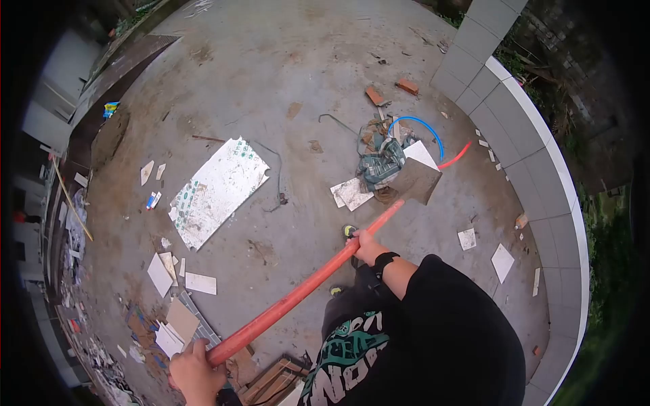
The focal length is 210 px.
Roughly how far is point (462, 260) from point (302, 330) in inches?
50.12

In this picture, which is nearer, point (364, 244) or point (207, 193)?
point (364, 244)

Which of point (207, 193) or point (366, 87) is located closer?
point (207, 193)

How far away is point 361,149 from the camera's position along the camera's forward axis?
1429mm

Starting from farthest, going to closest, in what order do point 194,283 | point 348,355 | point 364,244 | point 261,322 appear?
1. point 194,283
2. point 364,244
3. point 261,322
4. point 348,355

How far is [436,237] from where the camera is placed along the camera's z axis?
134.0 cm

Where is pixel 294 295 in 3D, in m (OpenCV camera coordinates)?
(-0.073, 0.184, 0.398)

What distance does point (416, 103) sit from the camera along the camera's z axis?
1.541m

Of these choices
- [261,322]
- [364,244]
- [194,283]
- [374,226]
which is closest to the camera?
[261,322]

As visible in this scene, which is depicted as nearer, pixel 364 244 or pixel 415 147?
pixel 364 244

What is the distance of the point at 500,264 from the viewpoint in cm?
128.0

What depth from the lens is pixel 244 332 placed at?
30.3cm

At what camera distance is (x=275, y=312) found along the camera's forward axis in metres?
0.357

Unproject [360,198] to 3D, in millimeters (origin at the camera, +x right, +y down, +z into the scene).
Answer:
(199, -51, 1359)

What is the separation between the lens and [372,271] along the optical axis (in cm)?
46.1

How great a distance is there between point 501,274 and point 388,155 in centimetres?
143.8

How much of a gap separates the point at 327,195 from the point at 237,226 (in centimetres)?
66.5

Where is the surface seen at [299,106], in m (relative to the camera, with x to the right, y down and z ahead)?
(-0.236, -0.790, 1.502)

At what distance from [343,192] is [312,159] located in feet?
1.044

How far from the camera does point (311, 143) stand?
4.739ft

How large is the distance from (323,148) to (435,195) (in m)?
0.899

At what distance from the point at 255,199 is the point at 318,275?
1066 millimetres

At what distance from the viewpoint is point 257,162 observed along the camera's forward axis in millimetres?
1399
